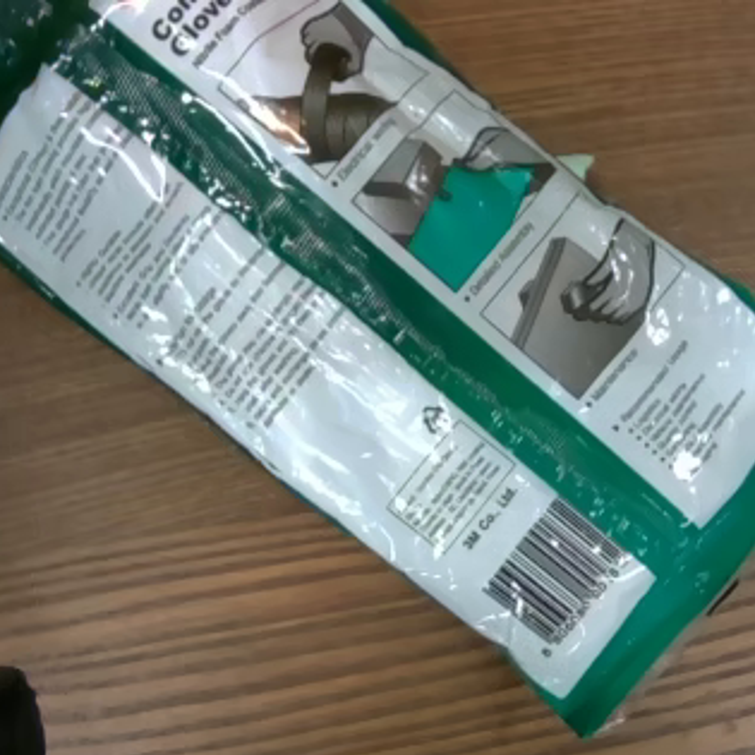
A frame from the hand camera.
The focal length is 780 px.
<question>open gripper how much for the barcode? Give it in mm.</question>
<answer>roughly 36 mm</answer>
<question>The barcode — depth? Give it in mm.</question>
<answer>roughly 232 mm</answer>
